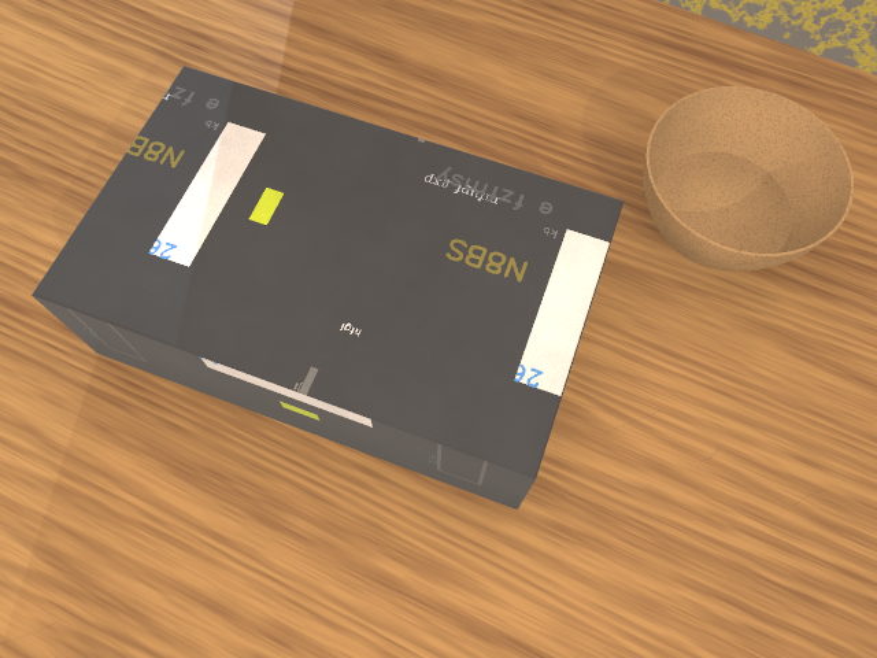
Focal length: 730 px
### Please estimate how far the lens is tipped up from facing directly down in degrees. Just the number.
24

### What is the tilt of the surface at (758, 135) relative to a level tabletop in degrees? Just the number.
68

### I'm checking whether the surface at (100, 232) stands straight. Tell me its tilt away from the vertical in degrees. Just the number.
90

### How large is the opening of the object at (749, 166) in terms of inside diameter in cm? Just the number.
8.1

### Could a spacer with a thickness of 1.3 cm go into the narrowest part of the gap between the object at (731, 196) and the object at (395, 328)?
yes

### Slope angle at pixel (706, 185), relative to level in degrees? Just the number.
0

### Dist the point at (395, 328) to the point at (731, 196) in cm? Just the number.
17.6

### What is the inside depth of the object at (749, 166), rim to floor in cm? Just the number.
3.0

